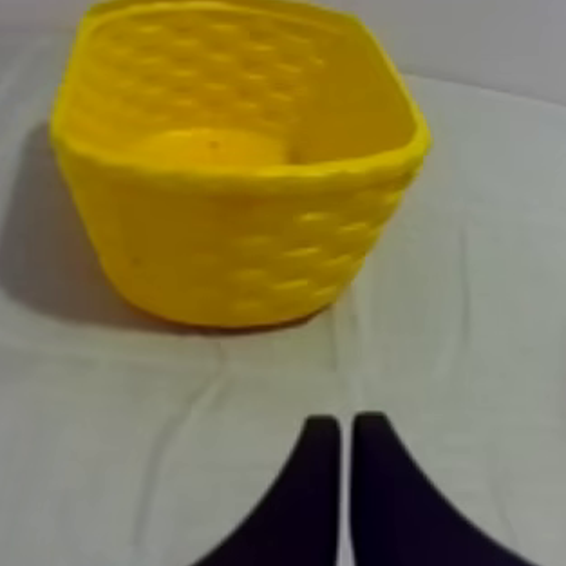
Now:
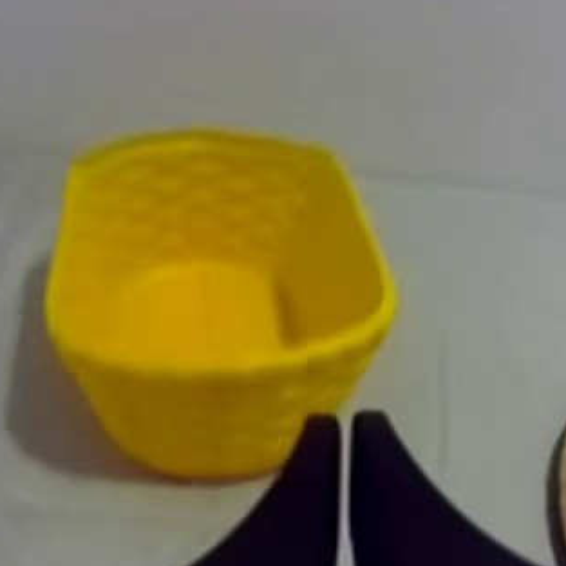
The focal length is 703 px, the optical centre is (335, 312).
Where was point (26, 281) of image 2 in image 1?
[26, 142]
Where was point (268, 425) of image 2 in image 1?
[284, 261]
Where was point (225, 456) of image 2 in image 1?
[232, 299]
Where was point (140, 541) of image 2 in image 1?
[131, 392]
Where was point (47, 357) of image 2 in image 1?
[44, 210]
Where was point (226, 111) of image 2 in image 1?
hidden
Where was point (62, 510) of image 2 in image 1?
[47, 358]
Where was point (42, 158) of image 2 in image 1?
[51, 39]
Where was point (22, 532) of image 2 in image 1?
[0, 379]
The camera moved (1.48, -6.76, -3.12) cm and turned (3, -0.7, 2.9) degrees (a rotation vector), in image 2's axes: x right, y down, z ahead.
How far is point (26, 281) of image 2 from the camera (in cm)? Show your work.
In image 1: (26, 142)
Lens distortion: too large to triangulate
Estimated depth ≈ 52.9 cm
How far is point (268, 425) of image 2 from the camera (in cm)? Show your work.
In image 1: (284, 261)
Lens distortion: small
With the camera's turn undone = (284, 261) rotated by (-3, 0.7, -2.9) degrees = (291, 300)
Shift in y = 300 - 425 = -125 px
Pixels from centre = 300 - 312 = -12 px
Depth = (focal length × move down - pixels from centre × move ahead) / shift = (703 × (-6.76) - (-12) × (-3.12)) / (-125) = (-4752.28 - 37.44) / (-125) = -4789.72 / (-125) = 38.3 cm
